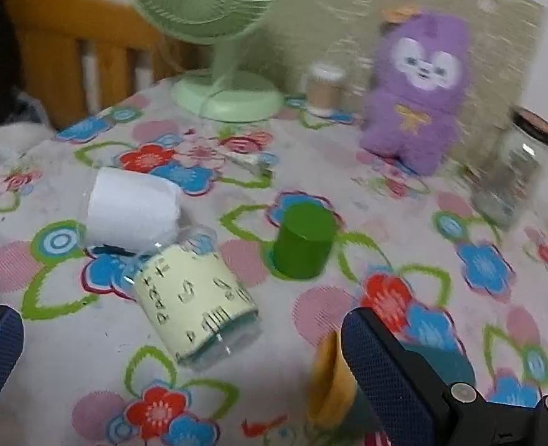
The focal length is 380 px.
The range from the camera to the spot at pixel x=434, y=287 is 347 millimetres.
The spot at pixel x=68, y=97 has a depth from the camera of 811 millimetres.
Seen from the camera, the spot at pixel x=220, y=33 lies at a depth of 423 millimetres.
Along the camera's viewing axis, the spot at pixel x=258, y=165 is 431 millimetres out.
